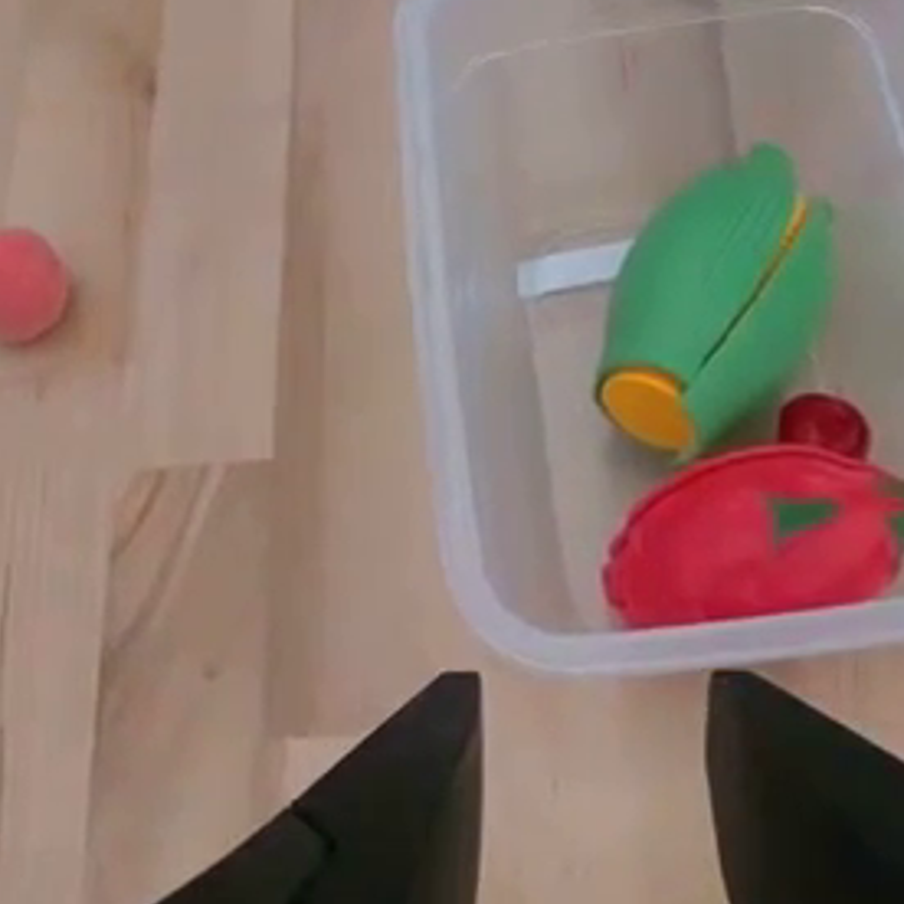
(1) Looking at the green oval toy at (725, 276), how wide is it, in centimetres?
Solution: Around 5.0 centimetres
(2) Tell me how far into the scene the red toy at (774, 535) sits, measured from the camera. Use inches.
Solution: Around 9.0 inches
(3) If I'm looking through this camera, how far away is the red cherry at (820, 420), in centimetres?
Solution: Around 26.2 centimetres
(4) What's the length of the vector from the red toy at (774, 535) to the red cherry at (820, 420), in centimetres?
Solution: Around 4.7 centimetres
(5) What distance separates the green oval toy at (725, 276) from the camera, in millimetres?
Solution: Around 251 millimetres
